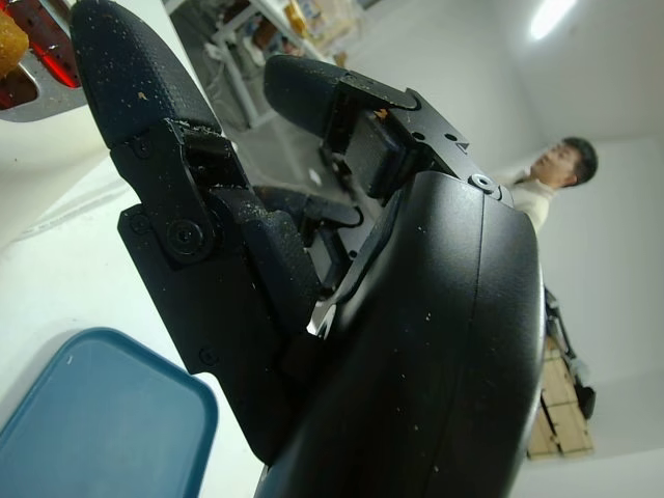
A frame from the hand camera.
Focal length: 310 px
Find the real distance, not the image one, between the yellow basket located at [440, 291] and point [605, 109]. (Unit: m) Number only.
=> not visible
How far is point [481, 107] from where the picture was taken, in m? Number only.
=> 2.93
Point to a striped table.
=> not in the image
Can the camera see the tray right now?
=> yes
